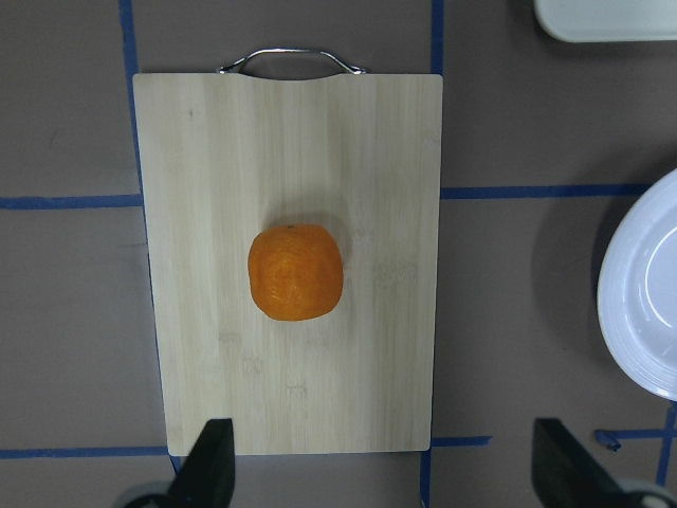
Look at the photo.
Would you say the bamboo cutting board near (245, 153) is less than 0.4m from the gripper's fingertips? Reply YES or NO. YES
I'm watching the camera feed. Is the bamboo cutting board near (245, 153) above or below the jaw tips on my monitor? Above
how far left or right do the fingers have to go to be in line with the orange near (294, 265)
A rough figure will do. Left by 0.05m
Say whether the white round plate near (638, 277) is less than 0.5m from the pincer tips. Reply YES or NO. YES
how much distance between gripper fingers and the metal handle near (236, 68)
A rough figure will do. Roughly 0.32m
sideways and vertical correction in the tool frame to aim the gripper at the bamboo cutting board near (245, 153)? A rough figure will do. Left by 0.09m and up by 0.11m
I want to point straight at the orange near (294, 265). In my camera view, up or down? Up
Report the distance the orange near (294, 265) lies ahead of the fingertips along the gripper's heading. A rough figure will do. Roughly 0.19m
